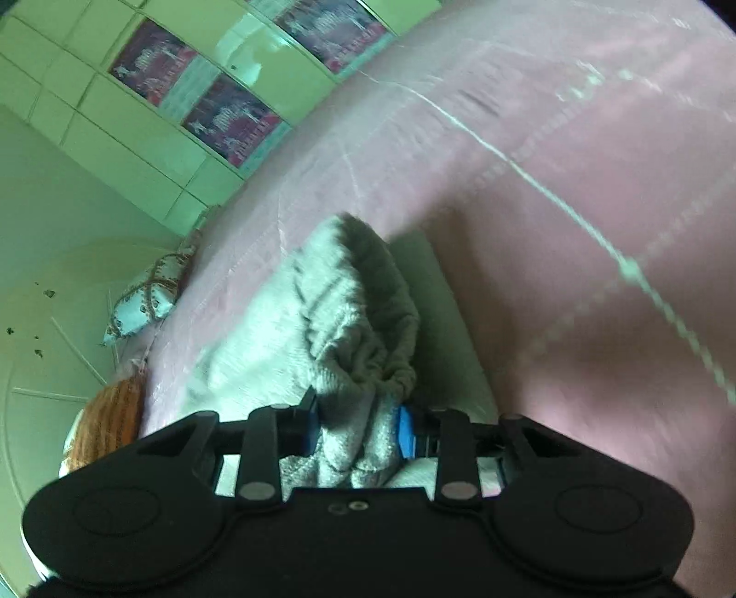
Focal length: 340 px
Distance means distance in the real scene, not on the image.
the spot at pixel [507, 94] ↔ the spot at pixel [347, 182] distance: 22.0 centimeters
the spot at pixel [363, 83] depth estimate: 72.5 centimeters
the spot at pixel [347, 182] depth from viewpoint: 40.0 centimeters
